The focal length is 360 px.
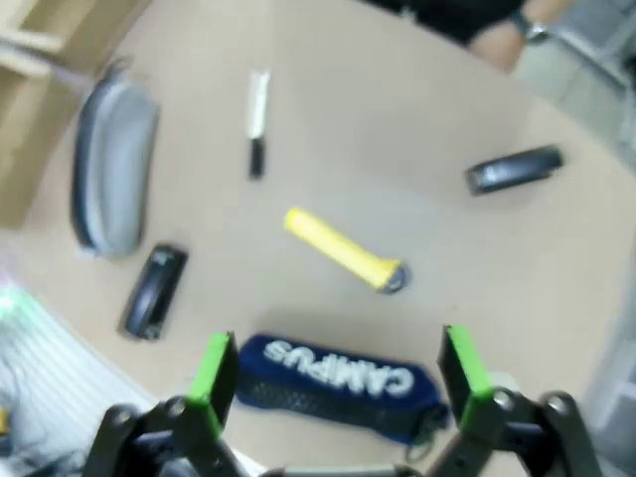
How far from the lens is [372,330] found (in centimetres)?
39.0

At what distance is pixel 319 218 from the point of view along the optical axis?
0.41 meters

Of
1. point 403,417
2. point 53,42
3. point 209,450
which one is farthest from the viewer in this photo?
point 53,42

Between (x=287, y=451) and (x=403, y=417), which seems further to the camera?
(x=287, y=451)

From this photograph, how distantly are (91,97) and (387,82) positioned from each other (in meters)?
0.36

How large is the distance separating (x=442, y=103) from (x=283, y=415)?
0.42 meters

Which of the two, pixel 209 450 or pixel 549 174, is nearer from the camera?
pixel 209 450

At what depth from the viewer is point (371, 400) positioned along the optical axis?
31.5 centimetres

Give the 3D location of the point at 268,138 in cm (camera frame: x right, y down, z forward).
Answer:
(-5.8, -12.6, 41.5)

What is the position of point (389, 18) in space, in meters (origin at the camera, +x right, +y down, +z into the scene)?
(0.098, -0.311, 0.424)

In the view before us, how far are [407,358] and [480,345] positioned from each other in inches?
3.44

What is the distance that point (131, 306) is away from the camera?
0.37 m

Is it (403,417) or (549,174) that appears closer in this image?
(403,417)

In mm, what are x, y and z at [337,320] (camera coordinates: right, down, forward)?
(22, 83, 394)

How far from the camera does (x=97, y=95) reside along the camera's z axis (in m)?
0.34

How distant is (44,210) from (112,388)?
0.33m

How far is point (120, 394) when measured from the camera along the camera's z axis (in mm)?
543

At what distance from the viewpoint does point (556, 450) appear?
0.07 m

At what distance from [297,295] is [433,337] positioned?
16.0 cm

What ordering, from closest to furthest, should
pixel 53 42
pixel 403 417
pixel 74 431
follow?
pixel 403 417, pixel 53 42, pixel 74 431

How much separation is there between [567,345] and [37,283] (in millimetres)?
738

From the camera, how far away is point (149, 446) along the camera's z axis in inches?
3.21

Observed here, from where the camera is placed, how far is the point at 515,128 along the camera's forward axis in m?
0.40
